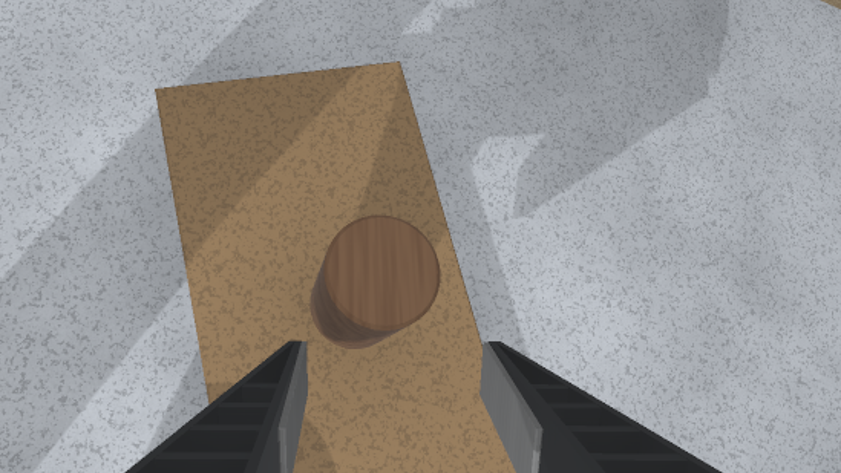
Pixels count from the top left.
Aligning the fingers with the cylinder, as seen in the wrist camera, takes a vertical move of 2.6 centimetres up.
The move that takes the tool tip to the box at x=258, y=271, in its own frame, is 4.2 centimetres to the left, 1.8 centimetres up and 3.4 centimetres forward.
Relative to the gripper, pixel x=201, y=158 is on the left.
In the comparison of pixel x=487, y=3 and pixel x=388, y=435, the gripper's nearest is pixel x=388, y=435.
According to the wrist camera, pixel x=201, y=158 sits relative to the claw's center line at 5.3 centimetres up.
Counting only the direction the gripper points, pixel x=201, y=158 is ahead of the jaw tips by 5.0 centimetres.
